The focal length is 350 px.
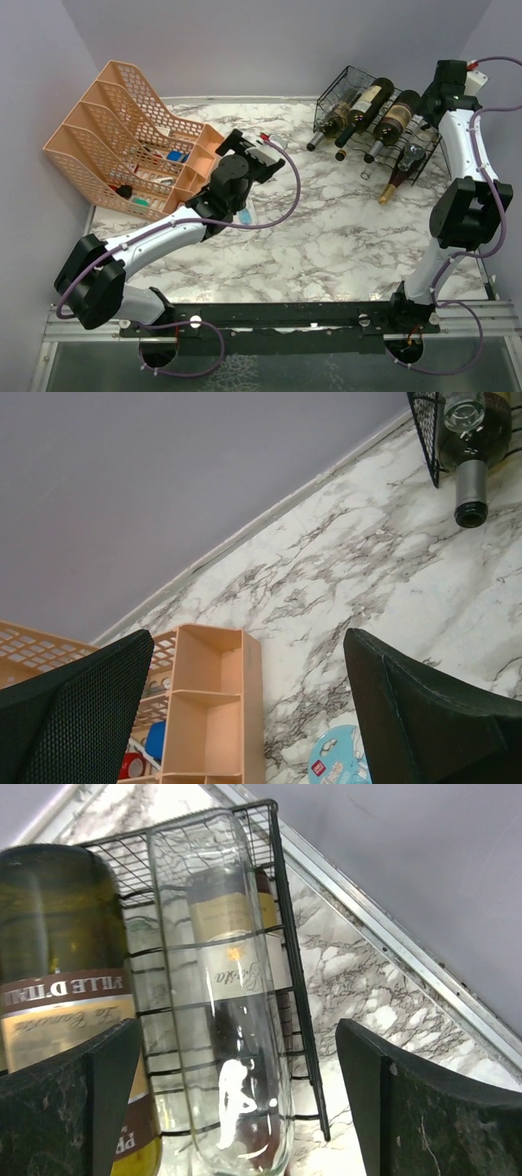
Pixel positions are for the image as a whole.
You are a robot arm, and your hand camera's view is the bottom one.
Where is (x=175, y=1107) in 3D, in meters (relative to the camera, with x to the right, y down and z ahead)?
(-0.085, 0.126, 0.349)

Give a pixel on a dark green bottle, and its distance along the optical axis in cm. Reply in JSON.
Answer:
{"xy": [55, 948], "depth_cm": 17.8}

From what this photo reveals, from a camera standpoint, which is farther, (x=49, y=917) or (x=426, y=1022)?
(x=426, y=1022)

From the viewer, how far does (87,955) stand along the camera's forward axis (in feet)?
0.611

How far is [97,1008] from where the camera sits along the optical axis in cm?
18.3

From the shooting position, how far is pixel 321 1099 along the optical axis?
0.716 feet

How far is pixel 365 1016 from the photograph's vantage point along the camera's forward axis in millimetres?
345

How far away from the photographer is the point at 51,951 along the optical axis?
177 millimetres

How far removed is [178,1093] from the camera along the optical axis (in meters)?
0.349

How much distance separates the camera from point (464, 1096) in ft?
0.224

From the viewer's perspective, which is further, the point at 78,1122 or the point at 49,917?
the point at 49,917

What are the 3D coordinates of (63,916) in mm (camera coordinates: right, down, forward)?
(-104, -33, 182)

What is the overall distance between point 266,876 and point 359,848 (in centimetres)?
9.4

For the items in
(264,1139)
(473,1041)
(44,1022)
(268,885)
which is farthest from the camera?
(473,1041)

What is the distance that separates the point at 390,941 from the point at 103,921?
26.6cm

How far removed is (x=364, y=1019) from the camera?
34.5 centimetres

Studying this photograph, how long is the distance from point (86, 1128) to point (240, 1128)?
0.117 meters

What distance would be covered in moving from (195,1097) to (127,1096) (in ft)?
0.279

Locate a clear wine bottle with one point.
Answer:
(231,971)
